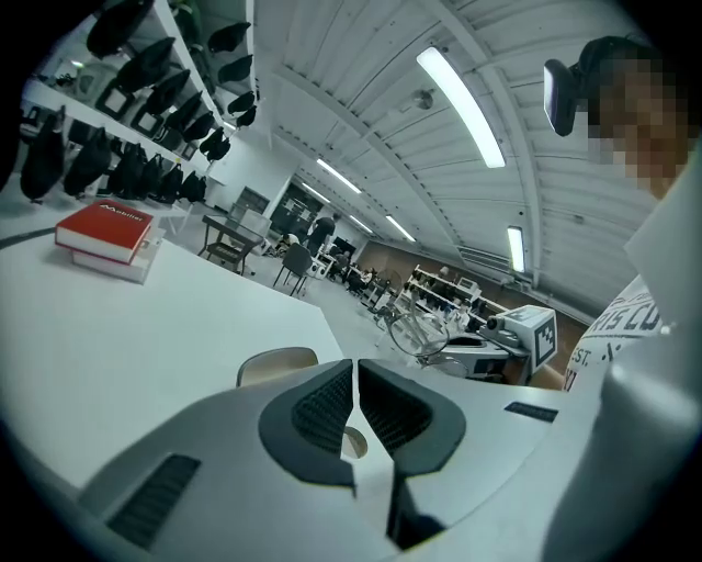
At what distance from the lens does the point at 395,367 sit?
0.086m

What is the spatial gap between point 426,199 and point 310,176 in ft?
10.127

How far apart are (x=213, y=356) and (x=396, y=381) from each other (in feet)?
0.975

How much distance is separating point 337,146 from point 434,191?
2.181 m

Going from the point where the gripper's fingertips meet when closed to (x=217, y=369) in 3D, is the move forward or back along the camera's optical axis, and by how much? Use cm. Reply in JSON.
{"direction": "forward", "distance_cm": 8.8}

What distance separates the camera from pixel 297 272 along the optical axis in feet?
7.538

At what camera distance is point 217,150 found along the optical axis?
95.5 centimetres

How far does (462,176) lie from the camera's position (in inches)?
75.18

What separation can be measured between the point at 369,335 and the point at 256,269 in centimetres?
233.6

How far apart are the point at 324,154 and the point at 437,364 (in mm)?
4608

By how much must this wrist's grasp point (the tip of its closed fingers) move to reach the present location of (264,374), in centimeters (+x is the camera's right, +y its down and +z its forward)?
(-14.3, 9.5, 10.9)

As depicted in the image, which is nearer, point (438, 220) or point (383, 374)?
point (383, 374)

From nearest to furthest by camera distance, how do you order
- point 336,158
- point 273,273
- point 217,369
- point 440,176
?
point 217,369 → point 440,176 → point 273,273 → point 336,158

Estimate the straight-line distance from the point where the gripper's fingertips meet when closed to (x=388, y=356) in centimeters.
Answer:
280.4

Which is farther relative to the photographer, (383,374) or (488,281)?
(488,281)

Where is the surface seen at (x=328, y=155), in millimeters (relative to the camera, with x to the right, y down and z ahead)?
(-564, -2963, 3402)

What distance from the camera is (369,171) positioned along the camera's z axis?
326.2cm

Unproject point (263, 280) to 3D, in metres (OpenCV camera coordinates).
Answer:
(-1.416, 0.021, 2.473)

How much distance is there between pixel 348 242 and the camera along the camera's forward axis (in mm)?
4670

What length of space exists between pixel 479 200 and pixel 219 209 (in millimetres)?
5789

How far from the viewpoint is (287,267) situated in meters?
2.296

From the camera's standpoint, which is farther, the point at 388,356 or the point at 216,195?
the point at 216,195

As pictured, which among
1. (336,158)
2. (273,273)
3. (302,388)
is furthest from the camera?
(336,158)

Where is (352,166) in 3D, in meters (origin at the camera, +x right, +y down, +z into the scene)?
(0.011, -2.605, 3.390)

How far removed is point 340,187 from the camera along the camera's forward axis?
411.8 centimetres

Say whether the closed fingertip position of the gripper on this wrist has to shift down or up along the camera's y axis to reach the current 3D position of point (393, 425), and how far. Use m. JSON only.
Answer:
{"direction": "down", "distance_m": 0.021}

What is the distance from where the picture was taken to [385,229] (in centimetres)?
460.8
